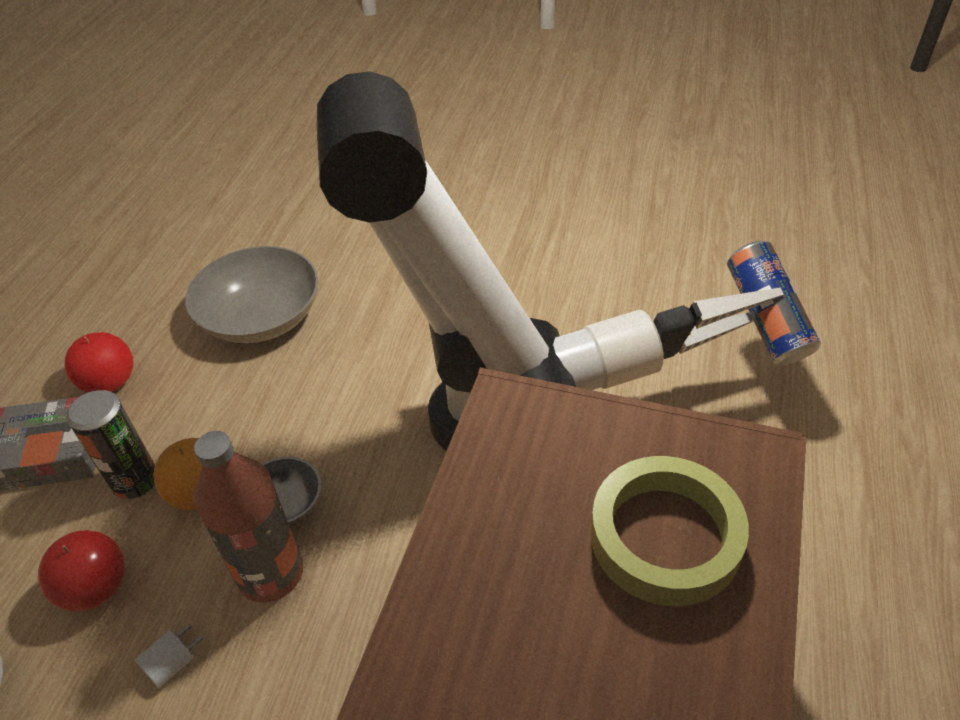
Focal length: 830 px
(1) Need depth of the bottle @ column 246, row 520 from the camera. Report lengths in mm. Reply in plain English.
Solution: It's 735 mm away.
(2) Looking at this photo, what's the depth of pixel column 297, row 395? Report lengths in mm. Reply in plain English.
Solution: Roughly 1028 mm from the viewpoint.
(3) When you look at this picture and think about how far things are from the camera, which would you say is nearer, pixel column 297, row 294 or the can @ column 112, row 443? Reply in plain English.
Solution: Going with the can @ column 112, row 443.
(4) Which object, pixel column 253, row 407 or pixel column 565, row 268, has more distance to the camera? Reply in plain English.
Solution: That would be pixel column 565, row 268.
